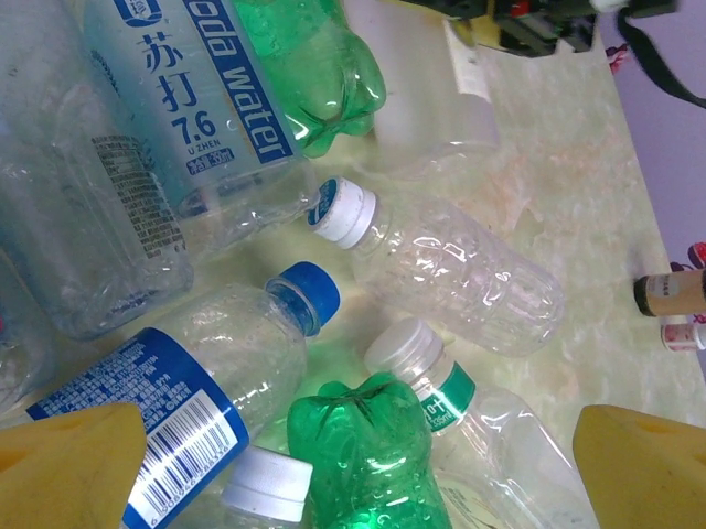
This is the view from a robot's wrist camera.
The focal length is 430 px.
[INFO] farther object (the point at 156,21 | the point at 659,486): The point at 156,21
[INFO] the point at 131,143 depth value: 14.5 cm
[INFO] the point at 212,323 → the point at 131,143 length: 6.7 cm
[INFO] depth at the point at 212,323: 15.0 cm
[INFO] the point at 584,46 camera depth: 22.7 cm
